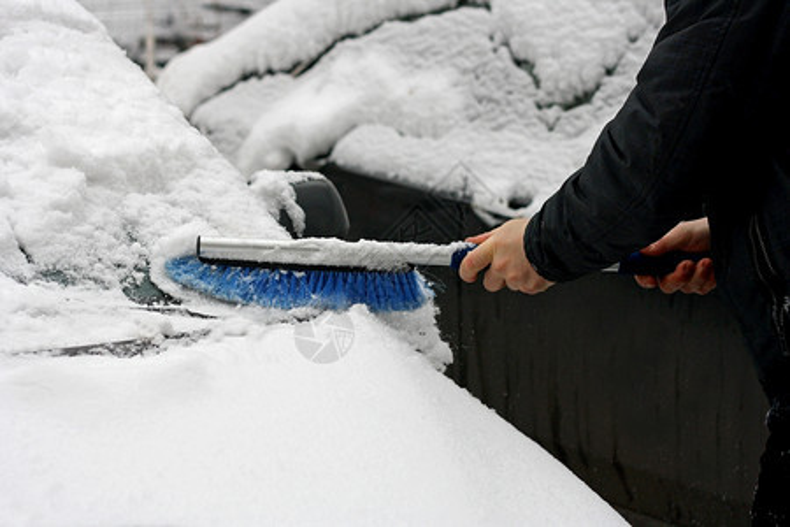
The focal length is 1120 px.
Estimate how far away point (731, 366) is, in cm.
169.2
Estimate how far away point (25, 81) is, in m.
1.368
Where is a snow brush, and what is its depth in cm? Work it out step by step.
Position in the image: (339, 269)
Endpoints: (165, 269), (703, 253)
Size in pixels = √((703 - 165)² + (269 - 253)²) = 538 px
Real size ≈ 61.6 cm
Depth = focal length × real size / size in pixels = 1120 × 61.6 / 538 = 128.2 cm
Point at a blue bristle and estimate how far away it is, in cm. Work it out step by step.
Position in the image: (302, 285)
Endpoints: (169, 274), (429, 295)
Size in pixels = √((429 - 169)² + (295 - 274)²) = 261 px
Real size ≈ 29.5 cm
Depth = focal length × real size / size in pixels = 1120 × 29.5 / 261 = 126.6 cm
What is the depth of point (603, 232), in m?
1.139
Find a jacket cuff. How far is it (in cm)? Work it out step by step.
Position in the image: (541, 253)
Endpoints: (527, 223), (557, 280)
Size in pixels = √((557 - 527)² + (280 - 223)²) = 64 px
Real size ≈ 6.8 cm
Depth = focal length × real size / size in pixels = 1120 × 6.8 / 64 = 119.0 cm
